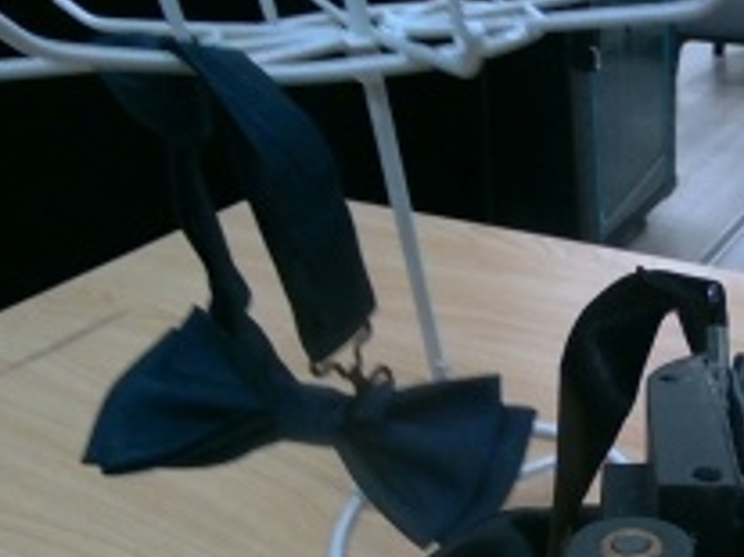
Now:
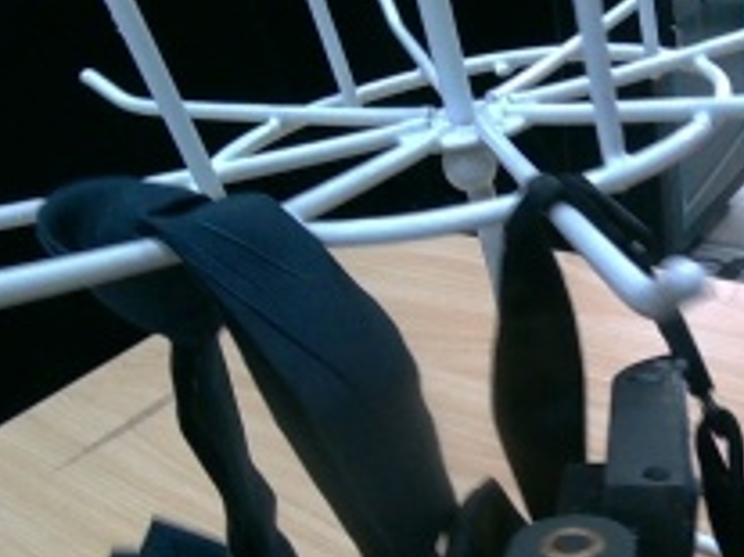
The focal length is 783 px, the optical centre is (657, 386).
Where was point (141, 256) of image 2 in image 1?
[159, 61]
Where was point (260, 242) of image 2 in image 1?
[230, 66]
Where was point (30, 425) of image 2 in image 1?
out of view
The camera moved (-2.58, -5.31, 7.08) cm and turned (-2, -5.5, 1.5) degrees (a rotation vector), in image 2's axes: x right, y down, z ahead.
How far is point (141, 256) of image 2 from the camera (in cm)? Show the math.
Same point in image 1: (159, 61)
Lens distortion: small
Without the rotation = (159, 61) rotated by (2, 5.5, -1.5) degrees = (244, 59)
Shift in y = 59 - 256 = -197 px
Pixels from centre = 59 - 386 = -327 px
Depth = (focal length · move down - pixels from centre · move ahead) / shift = (783 · (-5.31) - (-327) · 7.08) / (-197) = (-4157.73 - (-2315.16)) / (-197) = -1842.57 / (-197) = 9.4 cm
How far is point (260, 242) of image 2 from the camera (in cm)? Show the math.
Same point in image 1: (230, 66)
Lens distortion: small
Without the rotation = (230, 66) rotated by (2, 5.5, -1.5) degrees = (310, 59)
Shift in y = 59 - 242 = -183 px
Pixels from centre = 59 - 386 = -327 px
Depth = (focal length · move down - pixels from centre · move ahead) / shift = (783 · (-5.31) - (-327) · 7.08) / (-183) = (-4157.73 - (-2315.16)) / (-183) = -1842.57 / (-183) = 10.1 cm
